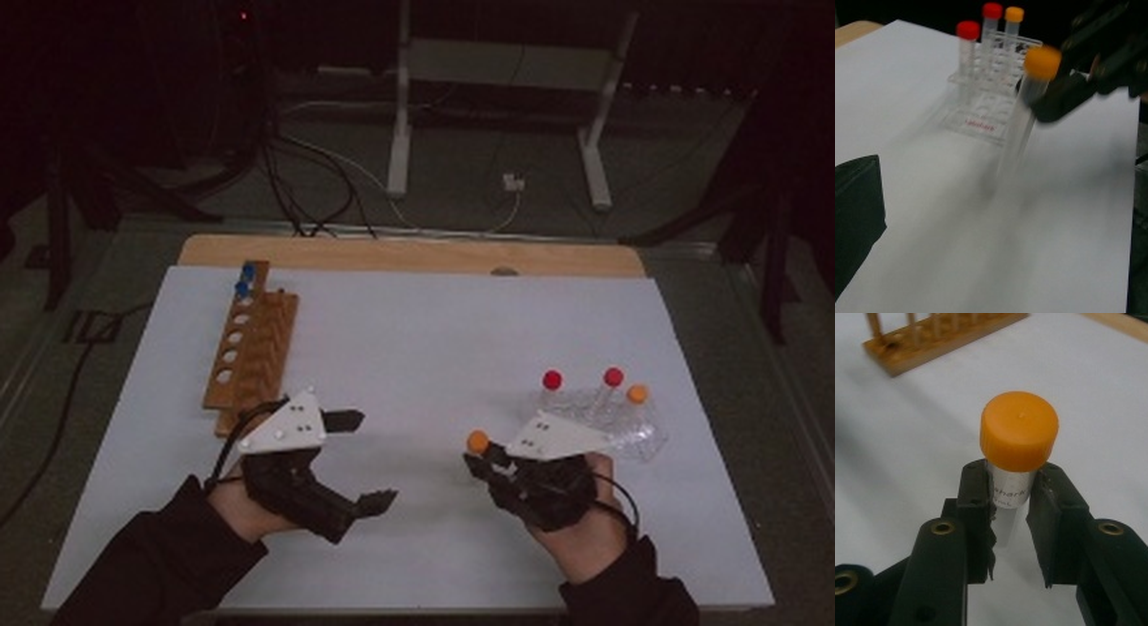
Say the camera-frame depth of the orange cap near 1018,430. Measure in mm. Around 60 mm
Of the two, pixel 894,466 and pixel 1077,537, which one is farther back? Pixel 894,466
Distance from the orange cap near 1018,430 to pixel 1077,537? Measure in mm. Around 36 mm
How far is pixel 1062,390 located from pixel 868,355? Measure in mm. Around 249 mm
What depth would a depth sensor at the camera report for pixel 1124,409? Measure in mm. Around 319 mm
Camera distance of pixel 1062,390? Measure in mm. Around 332 mm
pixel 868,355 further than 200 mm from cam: Yes
